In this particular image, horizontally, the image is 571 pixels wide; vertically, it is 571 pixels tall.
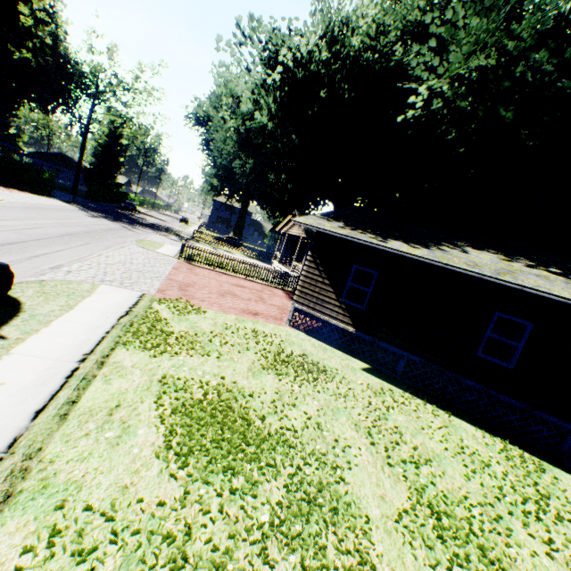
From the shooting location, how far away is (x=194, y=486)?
12.9 feet

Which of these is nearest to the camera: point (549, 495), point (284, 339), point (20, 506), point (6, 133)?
point (20, 506)

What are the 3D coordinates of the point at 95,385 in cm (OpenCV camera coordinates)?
(-346, 183, 521)

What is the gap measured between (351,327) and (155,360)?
24.9ft

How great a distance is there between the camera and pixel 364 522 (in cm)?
423

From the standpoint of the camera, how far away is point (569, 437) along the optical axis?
8.50 m

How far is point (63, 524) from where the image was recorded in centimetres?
303

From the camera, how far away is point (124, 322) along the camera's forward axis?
25.6 ft

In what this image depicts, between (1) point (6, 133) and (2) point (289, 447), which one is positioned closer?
(2) point (289, 447)

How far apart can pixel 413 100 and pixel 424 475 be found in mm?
12885

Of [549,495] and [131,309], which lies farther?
[131,309]

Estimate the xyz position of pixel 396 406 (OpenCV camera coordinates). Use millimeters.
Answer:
(3292, 3583, 8461)

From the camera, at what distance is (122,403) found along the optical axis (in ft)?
16.4

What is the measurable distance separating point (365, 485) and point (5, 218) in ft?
68.9

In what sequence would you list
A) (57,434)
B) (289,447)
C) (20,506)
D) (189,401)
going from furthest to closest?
(189,401) → (289,447) → (57,434) → (20,506)

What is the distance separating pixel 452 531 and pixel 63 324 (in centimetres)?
873

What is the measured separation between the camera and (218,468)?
4305mm

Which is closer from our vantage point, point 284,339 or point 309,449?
point 309,449

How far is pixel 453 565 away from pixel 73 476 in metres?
5.21

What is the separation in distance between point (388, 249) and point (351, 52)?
11529mm

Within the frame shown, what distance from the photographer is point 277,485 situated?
434cm

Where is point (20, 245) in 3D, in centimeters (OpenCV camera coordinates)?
(-1084, -163, 1170)

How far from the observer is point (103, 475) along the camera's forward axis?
366 centimetres
